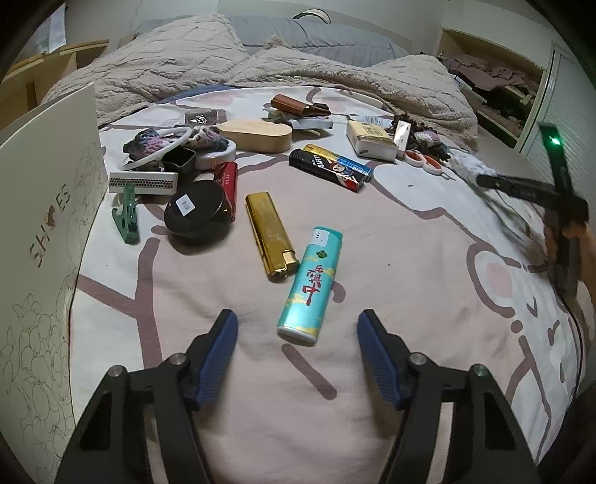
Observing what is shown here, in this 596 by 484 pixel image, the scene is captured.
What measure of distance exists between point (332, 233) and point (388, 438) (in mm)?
131

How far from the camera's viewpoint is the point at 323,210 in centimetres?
18.3

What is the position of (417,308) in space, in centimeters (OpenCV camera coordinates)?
(7.8, 3.4, 13.1)

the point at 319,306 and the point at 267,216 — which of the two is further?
the point at 267,216

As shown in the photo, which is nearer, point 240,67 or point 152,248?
point 152,248

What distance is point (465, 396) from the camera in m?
0.054

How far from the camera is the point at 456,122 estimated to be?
39.4 cm

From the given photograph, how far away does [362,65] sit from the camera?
64.4cm

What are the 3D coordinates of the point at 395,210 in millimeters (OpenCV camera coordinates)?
(90, -41, 194)

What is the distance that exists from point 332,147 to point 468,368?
0.267 m

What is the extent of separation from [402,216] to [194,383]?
0.196m

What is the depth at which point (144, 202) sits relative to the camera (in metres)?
0.162

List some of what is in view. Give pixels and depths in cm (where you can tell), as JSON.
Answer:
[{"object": "teal lighter", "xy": [309, 285], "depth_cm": 12.8}, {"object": "white shoe box", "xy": [48, 179]}]

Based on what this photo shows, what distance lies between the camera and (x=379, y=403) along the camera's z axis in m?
0.092

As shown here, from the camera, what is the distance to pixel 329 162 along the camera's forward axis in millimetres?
213

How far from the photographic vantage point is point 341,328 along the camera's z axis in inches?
4.72

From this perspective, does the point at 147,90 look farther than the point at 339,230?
Yes

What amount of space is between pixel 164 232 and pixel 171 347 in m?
0.089
